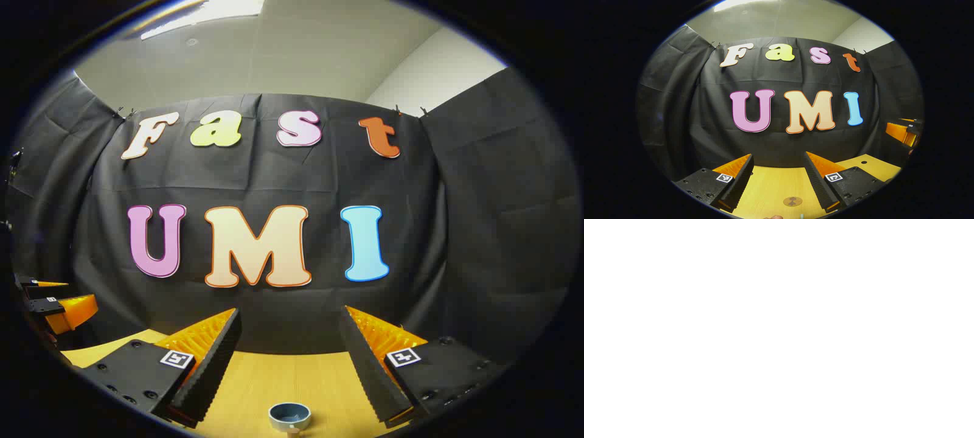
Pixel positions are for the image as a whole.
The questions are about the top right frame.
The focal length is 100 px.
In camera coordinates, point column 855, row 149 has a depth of 58.7 cm.
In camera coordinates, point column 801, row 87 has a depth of 61.0 cm.
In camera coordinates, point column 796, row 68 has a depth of 62.5 cm.
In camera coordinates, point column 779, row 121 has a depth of 59.1 cm.
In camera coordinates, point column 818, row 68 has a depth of 62.4 cm.
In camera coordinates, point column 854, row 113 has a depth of 59.7 cm.
